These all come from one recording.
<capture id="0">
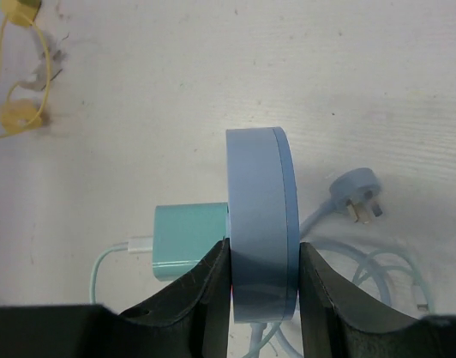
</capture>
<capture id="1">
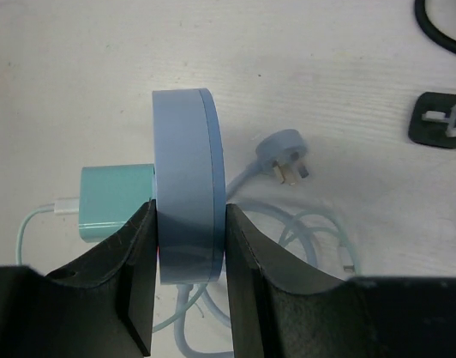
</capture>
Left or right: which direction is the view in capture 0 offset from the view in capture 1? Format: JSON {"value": "left"}
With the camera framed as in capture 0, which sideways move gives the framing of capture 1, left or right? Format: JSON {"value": "right"}
